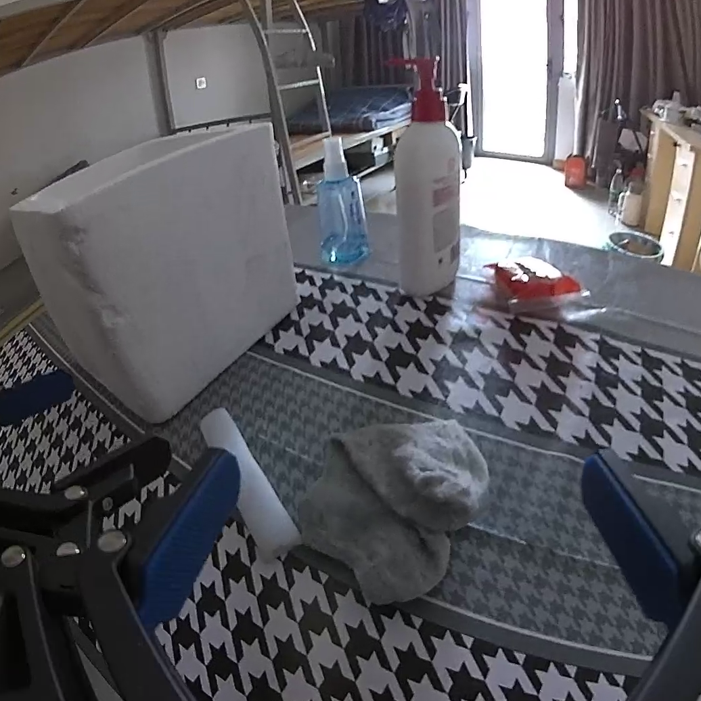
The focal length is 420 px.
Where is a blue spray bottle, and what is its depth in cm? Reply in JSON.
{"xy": [343, 212], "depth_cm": 39.0}
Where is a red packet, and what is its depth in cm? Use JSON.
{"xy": [528, 279], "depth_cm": 33.0}
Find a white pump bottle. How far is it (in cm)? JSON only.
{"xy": [427, 198], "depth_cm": 30.8}
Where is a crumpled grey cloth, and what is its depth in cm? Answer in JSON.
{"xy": [402, 506], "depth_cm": 18.3}
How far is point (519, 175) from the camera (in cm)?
320.8
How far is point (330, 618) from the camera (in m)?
0.15
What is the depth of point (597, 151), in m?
2.75
